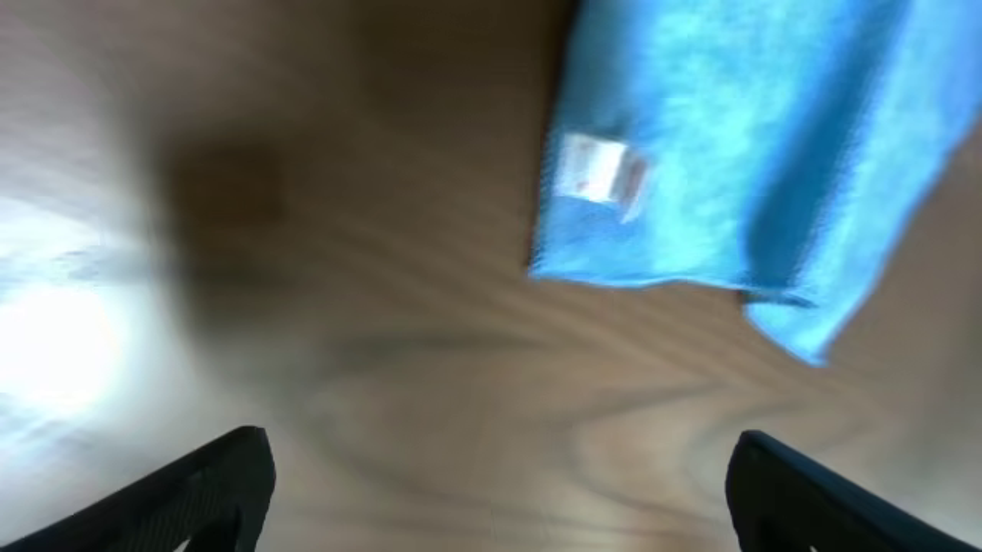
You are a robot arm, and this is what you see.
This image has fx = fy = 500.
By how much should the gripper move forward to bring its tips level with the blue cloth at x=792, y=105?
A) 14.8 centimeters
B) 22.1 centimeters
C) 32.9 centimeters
A
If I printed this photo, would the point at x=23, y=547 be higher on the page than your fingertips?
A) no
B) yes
A
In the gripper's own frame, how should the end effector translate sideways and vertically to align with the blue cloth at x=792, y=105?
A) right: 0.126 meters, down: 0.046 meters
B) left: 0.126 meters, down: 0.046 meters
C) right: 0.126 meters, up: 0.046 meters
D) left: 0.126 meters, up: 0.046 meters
C
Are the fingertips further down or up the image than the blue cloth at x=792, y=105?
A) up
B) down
B
